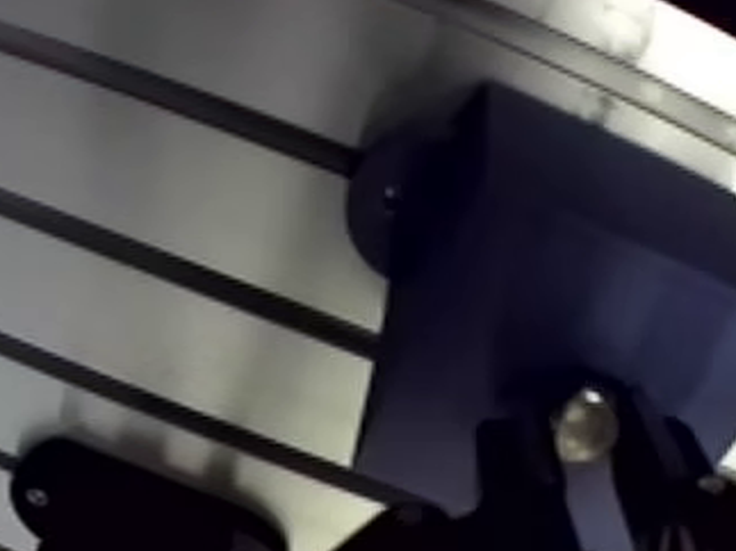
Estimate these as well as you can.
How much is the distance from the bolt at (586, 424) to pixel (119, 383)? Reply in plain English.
It comes to 169 millimetres.
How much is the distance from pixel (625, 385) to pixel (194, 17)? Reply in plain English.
It comes to 143 millimetres.
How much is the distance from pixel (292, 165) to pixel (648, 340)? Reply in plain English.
It comes to 112 millimetres.
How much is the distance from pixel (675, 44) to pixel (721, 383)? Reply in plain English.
It comes to 93 millimetres.
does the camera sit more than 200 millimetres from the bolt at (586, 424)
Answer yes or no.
No
